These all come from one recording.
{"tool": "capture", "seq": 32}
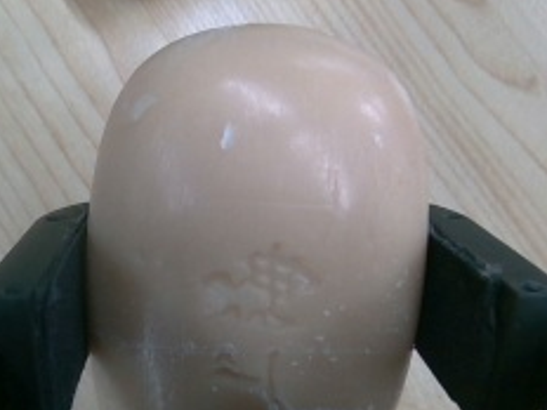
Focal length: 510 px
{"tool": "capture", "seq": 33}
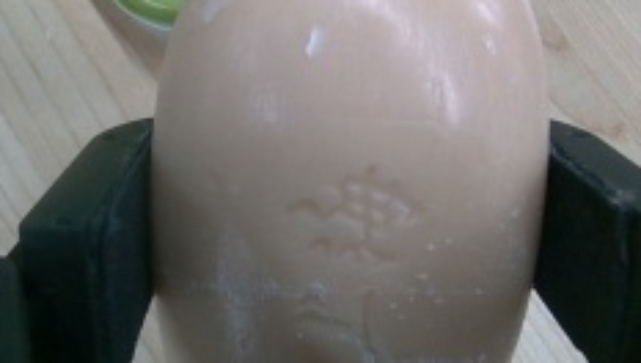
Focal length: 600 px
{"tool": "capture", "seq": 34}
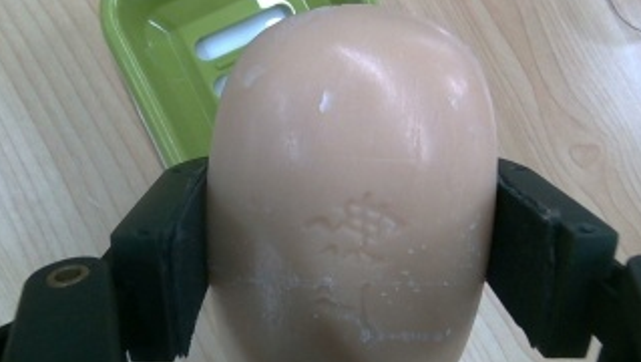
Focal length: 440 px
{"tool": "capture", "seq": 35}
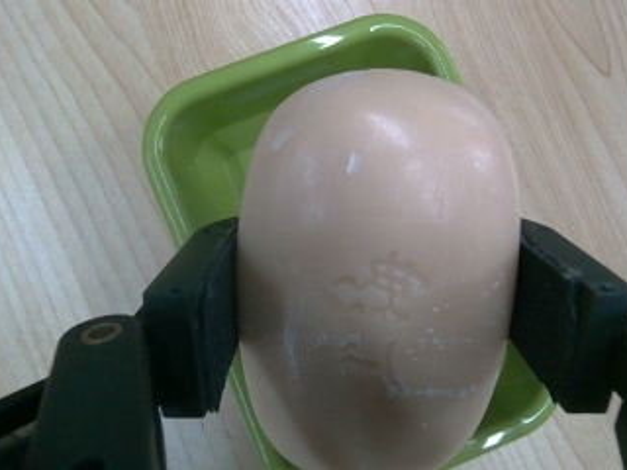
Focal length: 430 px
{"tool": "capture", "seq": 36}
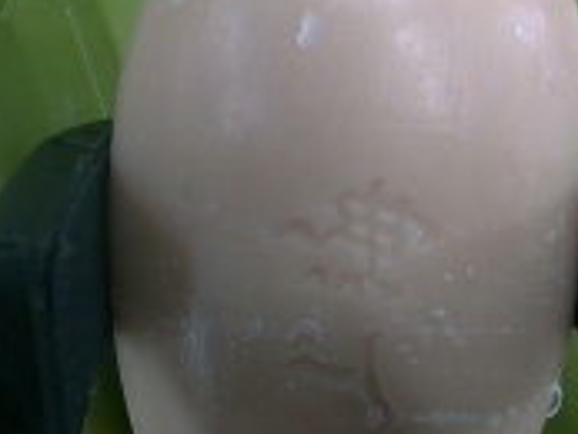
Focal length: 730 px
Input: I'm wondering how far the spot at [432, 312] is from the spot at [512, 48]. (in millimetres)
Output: 29
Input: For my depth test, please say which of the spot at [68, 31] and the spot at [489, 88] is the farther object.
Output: spot at [68, 31]
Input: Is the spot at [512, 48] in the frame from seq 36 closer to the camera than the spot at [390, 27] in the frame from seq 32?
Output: yes
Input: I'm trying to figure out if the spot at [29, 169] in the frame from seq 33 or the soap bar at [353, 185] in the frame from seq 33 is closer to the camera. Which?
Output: soap bar at [353, 185] in the frame from seq 33
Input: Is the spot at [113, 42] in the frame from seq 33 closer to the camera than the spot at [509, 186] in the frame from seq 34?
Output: no
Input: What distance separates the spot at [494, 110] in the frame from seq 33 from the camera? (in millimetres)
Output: 77
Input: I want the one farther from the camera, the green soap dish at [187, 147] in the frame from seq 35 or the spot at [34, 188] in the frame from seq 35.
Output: spot at [34, 188] in the frame from seq 35
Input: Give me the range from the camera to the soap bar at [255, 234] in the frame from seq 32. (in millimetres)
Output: 74
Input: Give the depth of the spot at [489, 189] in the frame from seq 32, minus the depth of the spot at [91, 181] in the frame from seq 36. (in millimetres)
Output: 100
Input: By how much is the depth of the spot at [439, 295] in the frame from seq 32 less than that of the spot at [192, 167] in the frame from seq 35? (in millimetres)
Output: 47
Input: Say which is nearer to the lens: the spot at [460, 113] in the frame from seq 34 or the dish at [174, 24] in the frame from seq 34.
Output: spot at [460, 113] in the frame from seq 34
